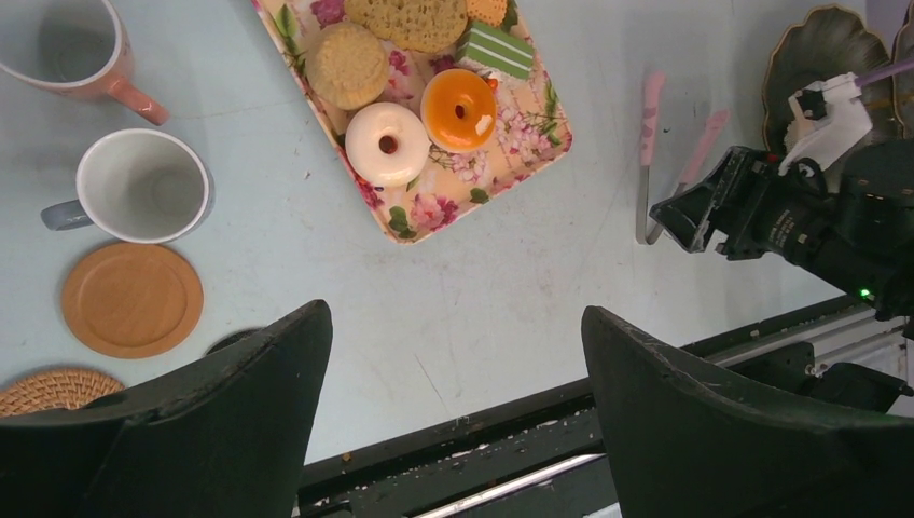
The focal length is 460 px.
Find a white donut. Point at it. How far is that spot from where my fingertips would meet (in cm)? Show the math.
Where the fingertips would meet: at (452, 315), depth ≈ 14.9 cm
White donut: at (385, 119), depth ≈ 37.3 cm
Forward = object depth - fingertip depth = 37.3 - 14.9 = 22.4 cm
Right of the fingertips ≈ -5.8 cm
Down from the fingertips ≈ -13.1 cm
Total distance = sqrt(forward^2 + right^2 + down^2) = sqrt(22.4^2 + (-5.8)^2 + (-13.1)^2) = 26.6 cm
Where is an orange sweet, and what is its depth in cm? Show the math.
Pixel: (458, 97)
Edge pixels: (459, 69), (459, 152)
Apparent span = 152 - 69 = 83 px
Real span ≈ 6.9 cm
Distance = focal length * real span / apparent span = 460 * 6.9 / 83 = 38.2 cm
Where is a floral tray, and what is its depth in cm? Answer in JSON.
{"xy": [461, 180], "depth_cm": 43.4}
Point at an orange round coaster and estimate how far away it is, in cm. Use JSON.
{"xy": [132, 299], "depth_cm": 34.5}
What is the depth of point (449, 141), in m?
0.395
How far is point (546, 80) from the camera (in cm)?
44.5
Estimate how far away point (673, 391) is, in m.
0.085
